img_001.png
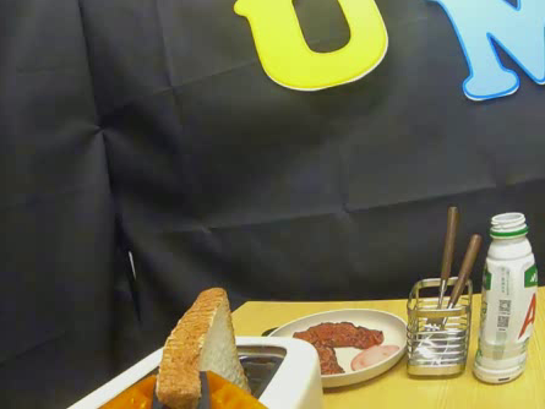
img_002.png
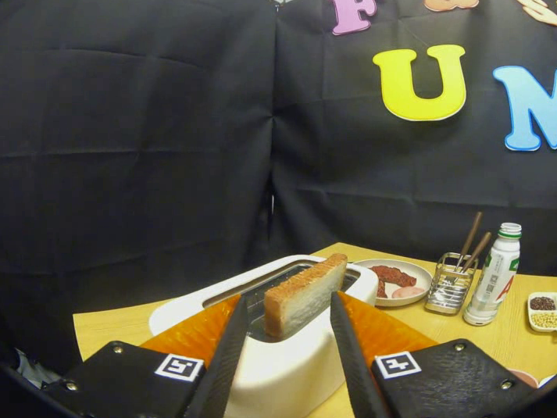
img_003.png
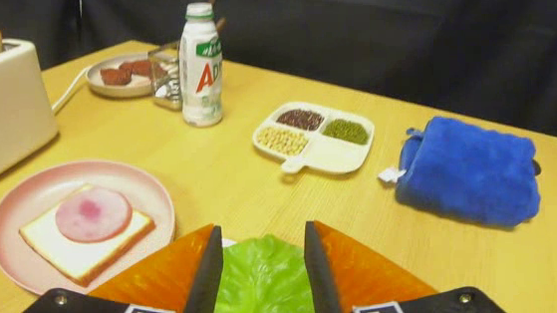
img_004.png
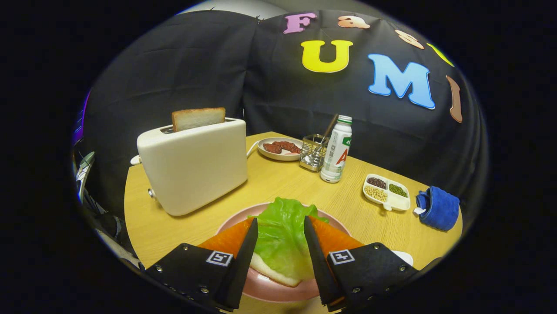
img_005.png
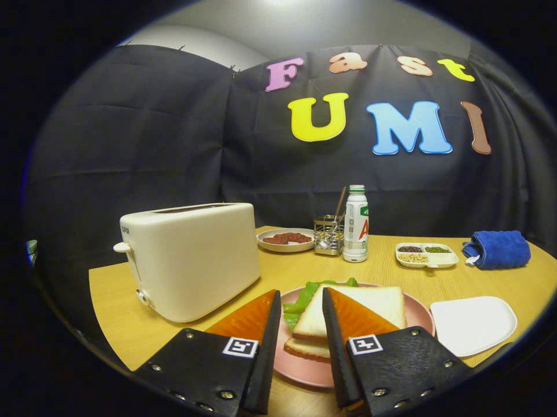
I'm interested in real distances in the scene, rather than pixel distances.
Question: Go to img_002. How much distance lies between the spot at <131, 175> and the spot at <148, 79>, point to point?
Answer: About 38.3 centimeters.

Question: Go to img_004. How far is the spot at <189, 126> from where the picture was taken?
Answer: The depth is 19.7 centimeters.

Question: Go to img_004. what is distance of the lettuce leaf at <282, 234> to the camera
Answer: 16.4 centimeters from the camera.

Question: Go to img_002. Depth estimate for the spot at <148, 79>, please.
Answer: 68.0 centimeters or so.

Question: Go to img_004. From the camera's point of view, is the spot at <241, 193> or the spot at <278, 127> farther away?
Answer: That's the spot at <278, 127>.

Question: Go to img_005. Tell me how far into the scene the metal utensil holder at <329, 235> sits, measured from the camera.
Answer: 49.3 centimeters from the camera.

